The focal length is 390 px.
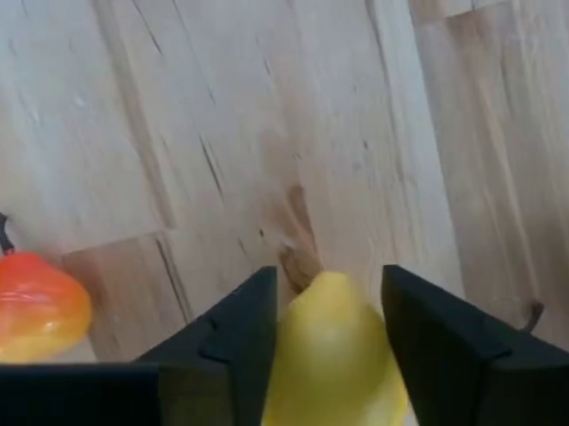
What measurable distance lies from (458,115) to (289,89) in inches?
2.09

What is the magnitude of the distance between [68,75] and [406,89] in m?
0.109

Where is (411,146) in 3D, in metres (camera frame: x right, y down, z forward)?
(0.040, -0.021, 0.121)

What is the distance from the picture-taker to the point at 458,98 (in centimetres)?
11.7

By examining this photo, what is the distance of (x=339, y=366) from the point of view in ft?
0.304

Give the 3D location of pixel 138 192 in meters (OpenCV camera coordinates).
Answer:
(-0.049, -0.007, 0.132)

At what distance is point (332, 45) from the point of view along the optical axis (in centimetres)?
11.9

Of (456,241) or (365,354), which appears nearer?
(365,354)

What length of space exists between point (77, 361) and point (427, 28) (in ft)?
0.551

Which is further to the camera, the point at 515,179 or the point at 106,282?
the point at 106,282

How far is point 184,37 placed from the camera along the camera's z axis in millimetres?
123

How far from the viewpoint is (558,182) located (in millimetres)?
117

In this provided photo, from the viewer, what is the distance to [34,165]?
13.5 cm

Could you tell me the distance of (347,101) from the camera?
121 millimetres

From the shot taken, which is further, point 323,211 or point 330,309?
point 323,211

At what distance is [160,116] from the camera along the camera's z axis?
0.128m

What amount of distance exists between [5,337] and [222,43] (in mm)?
109
